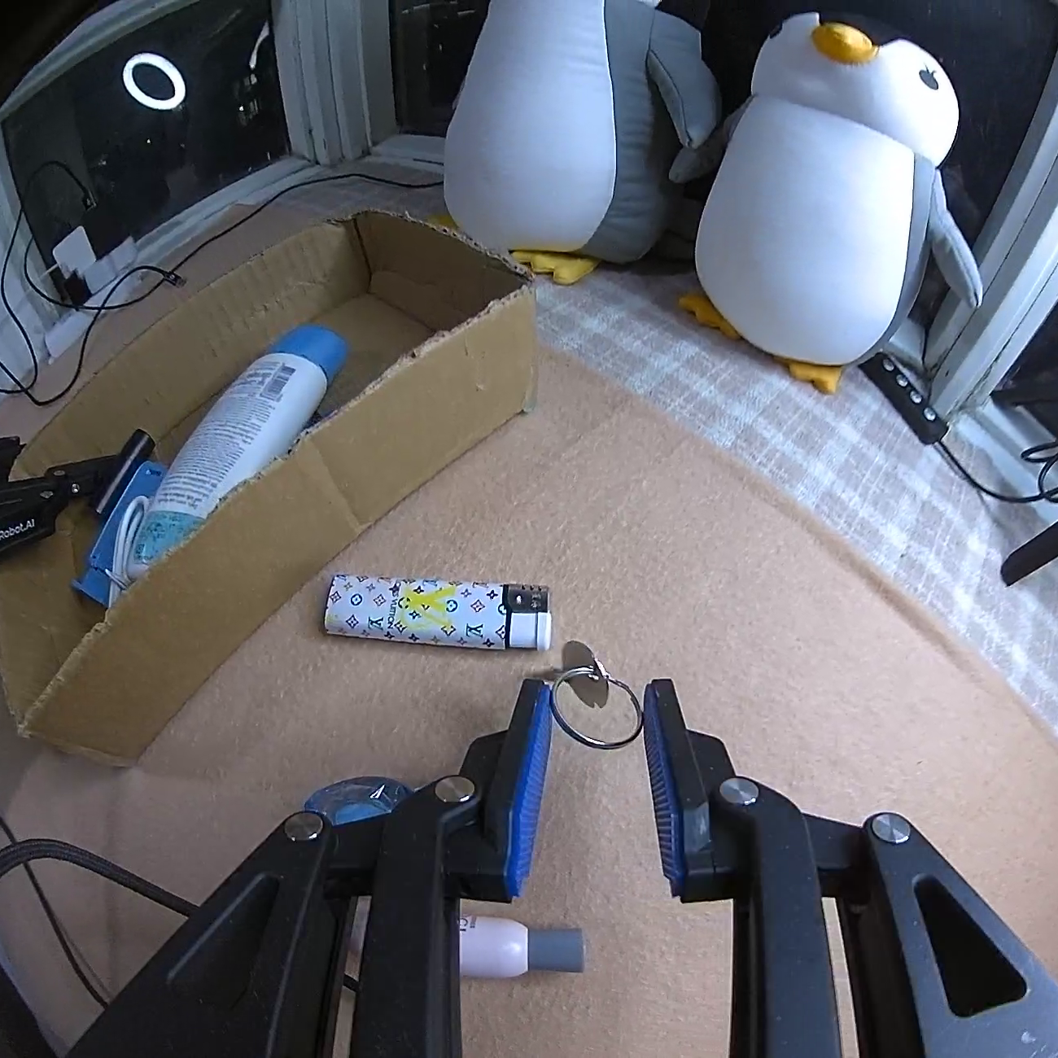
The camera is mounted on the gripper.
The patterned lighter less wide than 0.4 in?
no
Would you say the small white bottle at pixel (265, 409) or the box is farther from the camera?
the box
